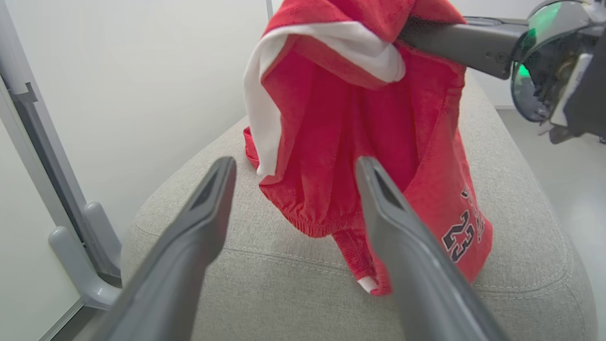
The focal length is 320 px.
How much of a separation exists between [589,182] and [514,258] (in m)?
0.86

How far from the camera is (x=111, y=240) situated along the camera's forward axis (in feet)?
2.37

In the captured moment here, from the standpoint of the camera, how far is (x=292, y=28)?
4.99 inches

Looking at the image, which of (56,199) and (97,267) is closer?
(56,199)

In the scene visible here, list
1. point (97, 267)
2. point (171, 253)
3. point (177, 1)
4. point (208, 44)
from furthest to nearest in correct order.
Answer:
point (208, 44) > point (177, 1) > point (97, 267) > point (171, 253)

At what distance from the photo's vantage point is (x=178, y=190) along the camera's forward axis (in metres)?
0.46

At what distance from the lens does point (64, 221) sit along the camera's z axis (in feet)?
2.03

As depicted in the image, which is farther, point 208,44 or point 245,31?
point 245,31

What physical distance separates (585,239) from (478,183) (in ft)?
1.86

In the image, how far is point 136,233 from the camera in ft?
1.41

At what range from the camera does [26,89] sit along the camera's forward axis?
523mm

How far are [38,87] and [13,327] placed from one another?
0.42 meters

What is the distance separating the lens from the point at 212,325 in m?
0.39

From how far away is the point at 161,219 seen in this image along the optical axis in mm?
424

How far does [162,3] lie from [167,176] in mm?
466

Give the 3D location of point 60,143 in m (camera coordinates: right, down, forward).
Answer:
(-0.462, -0.050, 0.590)

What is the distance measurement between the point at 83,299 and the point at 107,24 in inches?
23.14

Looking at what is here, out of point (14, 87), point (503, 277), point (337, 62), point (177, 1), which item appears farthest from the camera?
point (177, 1)

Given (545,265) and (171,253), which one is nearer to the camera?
(171,253)

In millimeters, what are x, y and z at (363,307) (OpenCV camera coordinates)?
(59, 132, 313)

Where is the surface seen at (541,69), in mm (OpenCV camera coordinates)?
(112, -47, 139)

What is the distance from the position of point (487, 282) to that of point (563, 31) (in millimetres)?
233

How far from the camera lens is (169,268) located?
6.8cm
